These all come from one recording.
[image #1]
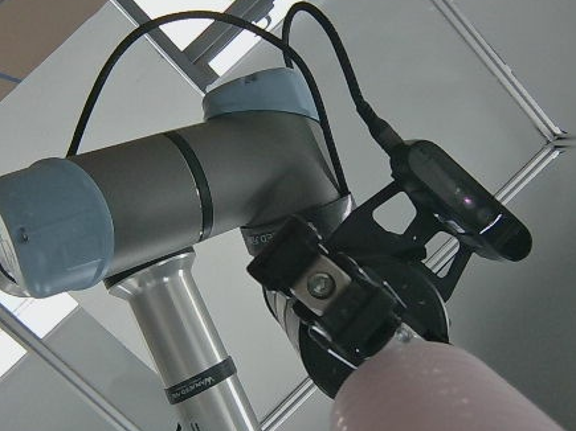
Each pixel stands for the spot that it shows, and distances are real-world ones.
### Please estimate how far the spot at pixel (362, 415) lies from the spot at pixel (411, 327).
Around 15.1 centimetres.

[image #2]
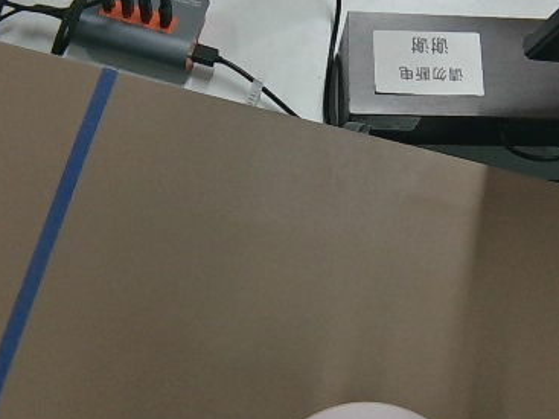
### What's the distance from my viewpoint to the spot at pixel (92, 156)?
Around 44.5 centimetres.

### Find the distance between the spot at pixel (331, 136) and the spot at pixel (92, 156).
Around 15.0 centimetres.

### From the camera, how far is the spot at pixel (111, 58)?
Around 55.0 centimetres.

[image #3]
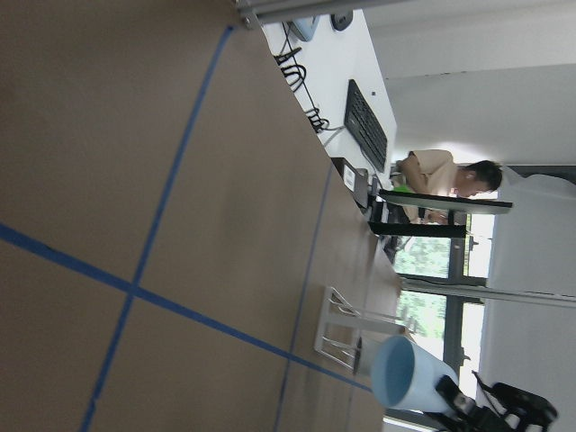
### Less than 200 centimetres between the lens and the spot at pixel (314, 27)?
Yes.

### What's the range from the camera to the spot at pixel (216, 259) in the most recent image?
Around 54.1 centimetres.

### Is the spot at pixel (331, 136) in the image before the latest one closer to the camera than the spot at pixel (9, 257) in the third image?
No.

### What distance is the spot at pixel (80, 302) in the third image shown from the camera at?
Around 36.8 centimetres.

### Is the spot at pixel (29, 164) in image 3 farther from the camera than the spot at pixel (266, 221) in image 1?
No.

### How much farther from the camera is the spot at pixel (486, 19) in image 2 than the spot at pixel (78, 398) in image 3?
14.3 centimetres.

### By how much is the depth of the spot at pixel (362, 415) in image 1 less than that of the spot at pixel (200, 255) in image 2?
26.7 centimetres.

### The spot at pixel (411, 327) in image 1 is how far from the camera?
Around 31.1 centimetres.

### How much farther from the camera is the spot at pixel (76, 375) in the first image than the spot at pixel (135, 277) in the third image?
90.0 centimetres.

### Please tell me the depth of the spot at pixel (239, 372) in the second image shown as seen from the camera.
Around 41.8 centimetres.

